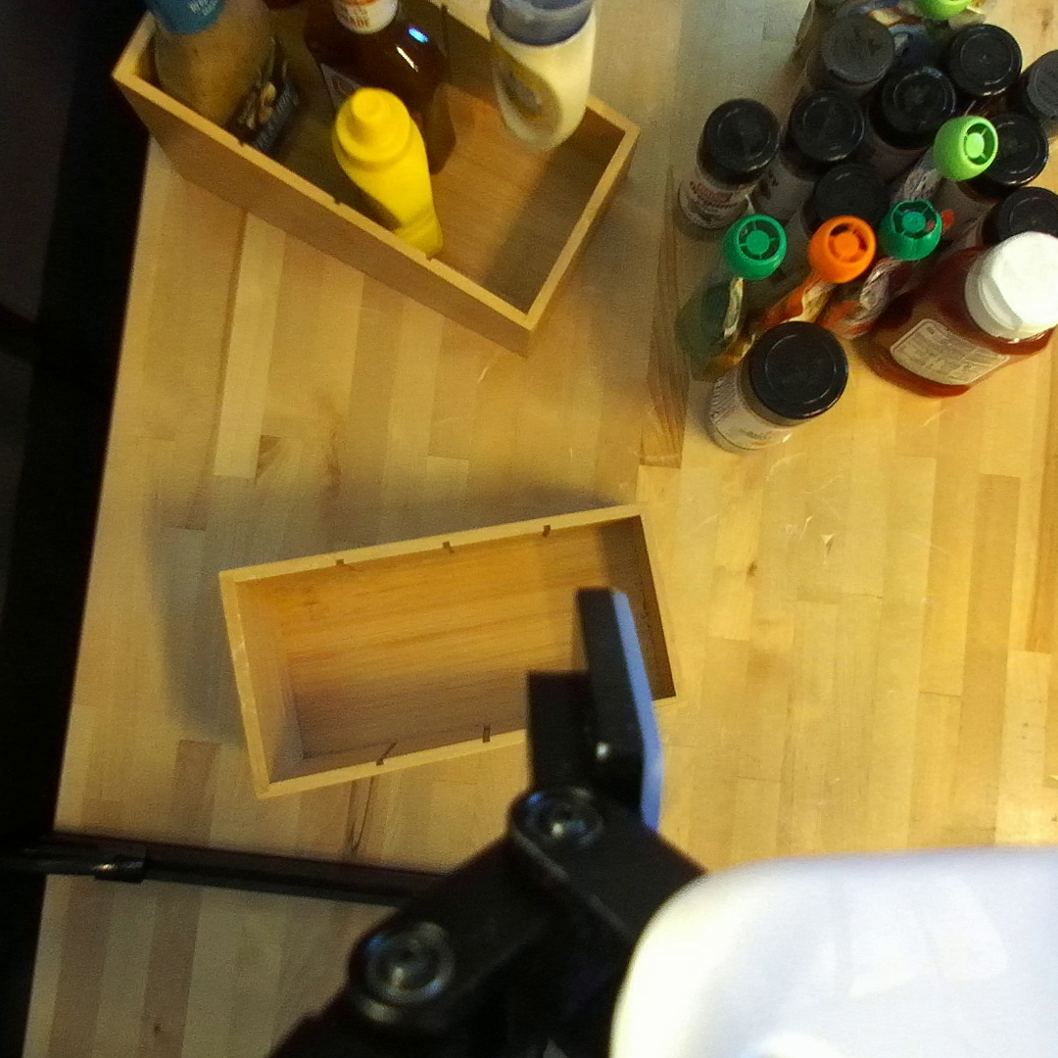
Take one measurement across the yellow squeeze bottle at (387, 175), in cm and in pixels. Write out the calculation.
Physical span ≈ 4.2 cm
Edge pixels: (361, 191), (427, 154)
Span in the image = √((427 - 361)² + (191 - 154)²) = 76 px
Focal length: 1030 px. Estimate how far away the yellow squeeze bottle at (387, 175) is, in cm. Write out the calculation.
Distance = focal length × physical span / span in the image = 1030 × 4.2 / 76 = 56.9 cm
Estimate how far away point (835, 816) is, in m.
0.668
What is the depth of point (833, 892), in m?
0.077
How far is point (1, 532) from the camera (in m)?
0.849
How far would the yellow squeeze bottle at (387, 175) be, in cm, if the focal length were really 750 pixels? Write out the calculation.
Distance = focal length × physical span / span in the image = 750 × 4.2 / 76 = 41.4 cm
